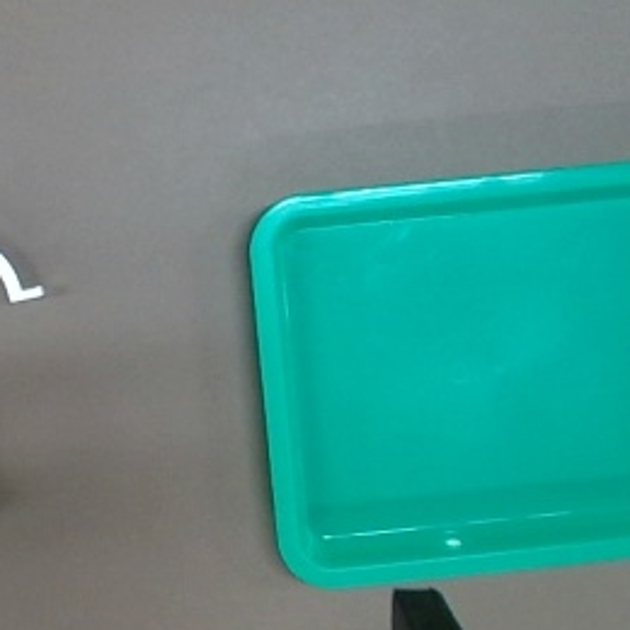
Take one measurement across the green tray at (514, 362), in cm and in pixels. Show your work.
Actual size ≈ 26.0 cm
Edges: (495, 177), (535, 565)
Size in the image = √((535 - 495)² + (565 - 177)²) = 390 px
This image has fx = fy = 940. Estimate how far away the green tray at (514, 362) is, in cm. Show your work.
Depth = focal length · actual size / size in the image = 940 · 26.0 / 390 = 62.7 cm
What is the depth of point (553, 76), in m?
0.626
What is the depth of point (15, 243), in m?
0.634
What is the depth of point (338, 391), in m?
0.641
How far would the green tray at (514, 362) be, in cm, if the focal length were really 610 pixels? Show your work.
Depth = focal length · actual size / size in the image = 610 · 26.0 / 390 = 40.7 cm
